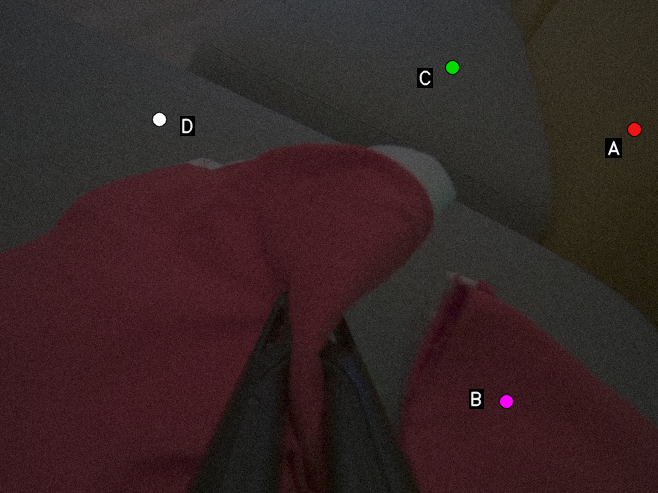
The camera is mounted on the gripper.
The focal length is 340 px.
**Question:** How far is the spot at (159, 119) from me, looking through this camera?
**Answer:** 0.262 metres

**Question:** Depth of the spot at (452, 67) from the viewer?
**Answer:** 0.646 metres

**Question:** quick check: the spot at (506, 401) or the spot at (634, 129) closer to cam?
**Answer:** the spot at (506, 401)

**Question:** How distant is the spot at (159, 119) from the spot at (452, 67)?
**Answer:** 0.567 metres

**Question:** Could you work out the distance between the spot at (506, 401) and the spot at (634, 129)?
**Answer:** 0.488 metres

